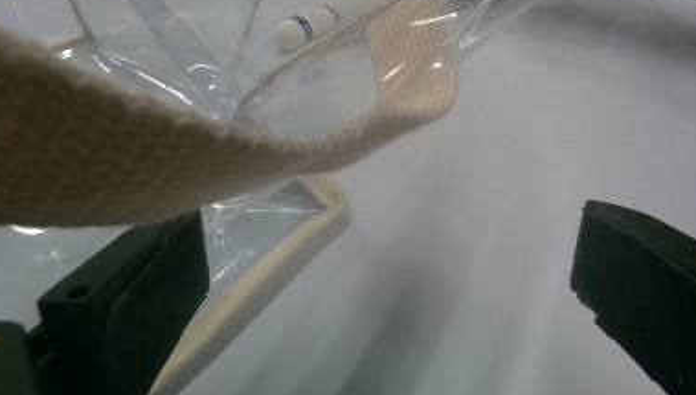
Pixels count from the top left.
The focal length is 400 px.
the surface at 538,59 distance from lens	0.314 metres
the surface at 590,19 vs the surface at 65,22 nearer	the surface at 65,22
camera-to-surface at 35,151 distance	0.035 metres
the surface at 579,206 camera depth	0.207 metres
the surface at 538,59–the surface at 458,171 distance	0.166 metres
